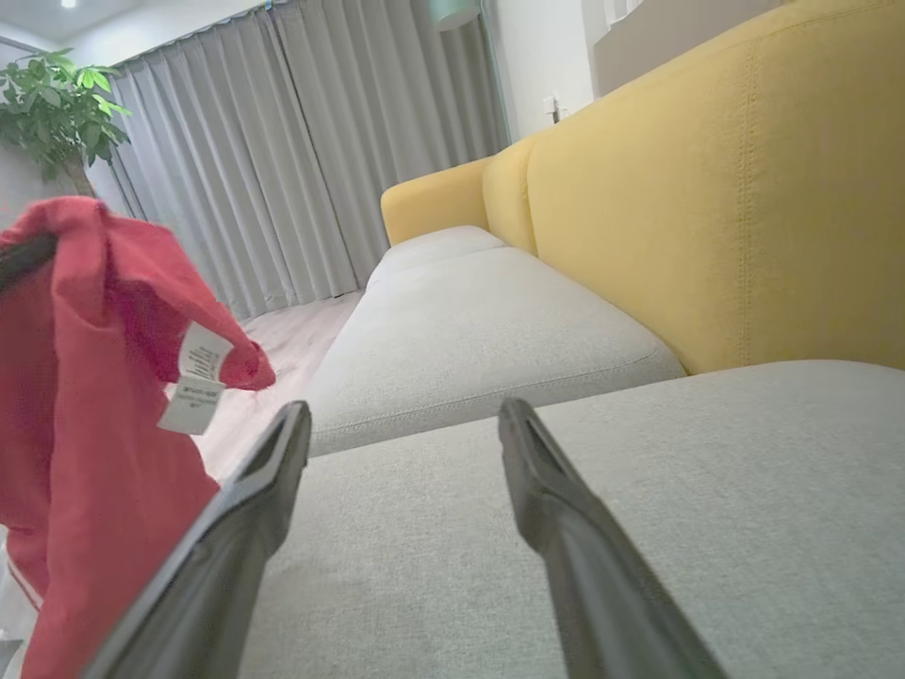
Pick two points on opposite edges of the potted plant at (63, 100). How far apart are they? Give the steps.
True size ≈ 67.5 cm
Edges: (26, 158), (86, 66)
Size in the image = √((86 - 26)² + (158 - 66)²) = 110 px
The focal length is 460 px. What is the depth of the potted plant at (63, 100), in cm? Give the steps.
Distance = focal length · true size / size in the image = 460 · 67.5 / 110 = 282.3 cm
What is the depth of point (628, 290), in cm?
75.9
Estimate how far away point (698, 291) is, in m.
0.555
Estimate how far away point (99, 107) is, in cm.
279.2
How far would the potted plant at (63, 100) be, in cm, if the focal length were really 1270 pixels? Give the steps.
Distance = focal length · true size / size in the image = 1270 · 67.5 / 110 = 779.3 cm
